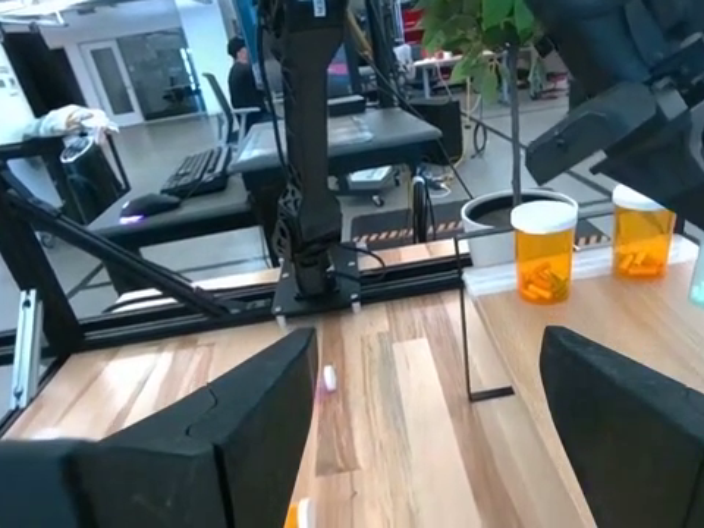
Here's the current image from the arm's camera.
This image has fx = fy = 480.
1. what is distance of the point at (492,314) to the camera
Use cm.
roughly 34.3 cm
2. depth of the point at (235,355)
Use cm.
roughly 62.3 cm
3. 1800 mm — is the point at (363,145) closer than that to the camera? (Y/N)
Y
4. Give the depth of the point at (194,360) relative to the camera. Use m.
roughly 0.634 m
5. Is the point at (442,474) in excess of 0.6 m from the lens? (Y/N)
N
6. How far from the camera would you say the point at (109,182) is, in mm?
roughly 1783 mm
